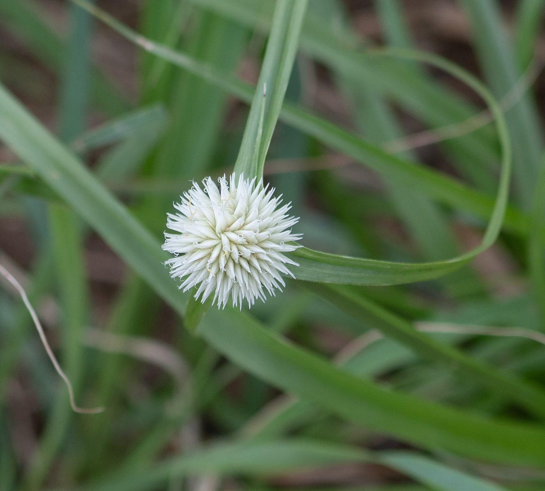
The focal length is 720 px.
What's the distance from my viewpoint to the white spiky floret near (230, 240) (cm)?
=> 6.4cm
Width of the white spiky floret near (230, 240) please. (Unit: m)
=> 0.012m
